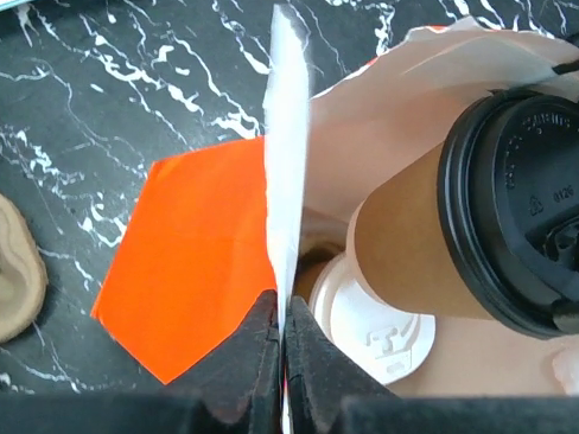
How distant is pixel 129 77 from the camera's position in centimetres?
41.6

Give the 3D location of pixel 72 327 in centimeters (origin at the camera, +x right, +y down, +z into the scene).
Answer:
(-16.2, 8.3, 37.9)

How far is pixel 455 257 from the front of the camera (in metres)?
0.165

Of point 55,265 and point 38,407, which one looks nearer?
point 38,407

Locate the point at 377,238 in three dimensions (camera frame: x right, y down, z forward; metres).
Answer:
(0.038, 0.010, 0.222)

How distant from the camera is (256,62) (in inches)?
17.64

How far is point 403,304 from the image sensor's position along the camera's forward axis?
0.229 meters

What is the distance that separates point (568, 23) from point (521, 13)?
62 mm

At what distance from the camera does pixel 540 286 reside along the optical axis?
0.525ft

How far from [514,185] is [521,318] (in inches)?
1.69

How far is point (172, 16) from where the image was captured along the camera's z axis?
433 millimetres

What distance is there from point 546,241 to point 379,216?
0.232 feet

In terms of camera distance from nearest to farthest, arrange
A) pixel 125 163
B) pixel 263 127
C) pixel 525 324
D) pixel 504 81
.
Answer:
pixel 525 324, pixel 504 81, pixel 125 163, pixel 263 127

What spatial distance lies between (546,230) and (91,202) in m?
0.328

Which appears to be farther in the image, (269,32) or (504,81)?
(269,32)

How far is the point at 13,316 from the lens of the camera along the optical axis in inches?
12.69

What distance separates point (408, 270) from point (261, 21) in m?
0.326

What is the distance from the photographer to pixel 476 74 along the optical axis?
0.612ft

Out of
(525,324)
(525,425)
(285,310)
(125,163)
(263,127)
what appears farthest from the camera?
(263,127)

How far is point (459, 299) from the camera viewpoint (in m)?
0.181

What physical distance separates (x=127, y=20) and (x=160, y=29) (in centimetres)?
2.7

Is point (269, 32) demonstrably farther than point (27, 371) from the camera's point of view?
Yes

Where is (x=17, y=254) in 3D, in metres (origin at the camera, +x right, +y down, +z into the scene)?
(-0.174, 0.024, 0.327)
